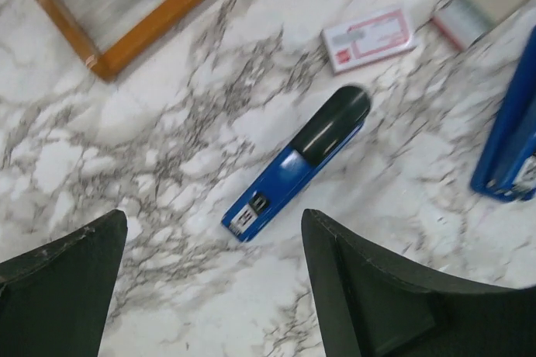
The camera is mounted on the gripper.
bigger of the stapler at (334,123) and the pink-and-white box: the stapler
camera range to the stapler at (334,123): 0.23 meters
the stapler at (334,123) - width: 0.03 meters
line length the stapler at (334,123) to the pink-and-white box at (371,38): 0.10 meters
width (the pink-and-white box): 0.04 meters
